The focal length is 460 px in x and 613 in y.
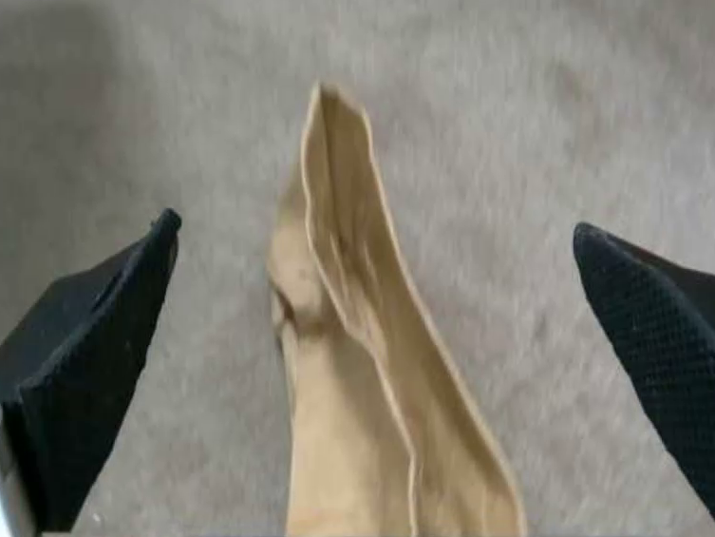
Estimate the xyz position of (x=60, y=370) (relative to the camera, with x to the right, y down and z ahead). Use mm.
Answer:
(-48, 12, 74)

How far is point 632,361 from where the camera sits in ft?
0.337

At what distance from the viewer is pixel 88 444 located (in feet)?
0.271

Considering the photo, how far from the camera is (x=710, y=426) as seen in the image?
8.2 centimetres

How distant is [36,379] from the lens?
7.1 cm

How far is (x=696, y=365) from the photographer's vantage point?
0.084 m

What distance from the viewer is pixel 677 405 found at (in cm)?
9.0

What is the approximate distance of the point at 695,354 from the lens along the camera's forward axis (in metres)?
0.085

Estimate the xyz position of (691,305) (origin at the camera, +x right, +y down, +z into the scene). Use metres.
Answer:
(0.062, 0.005, 0.087)

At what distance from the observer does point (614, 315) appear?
4.28 inches

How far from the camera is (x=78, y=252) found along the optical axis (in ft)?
0.933
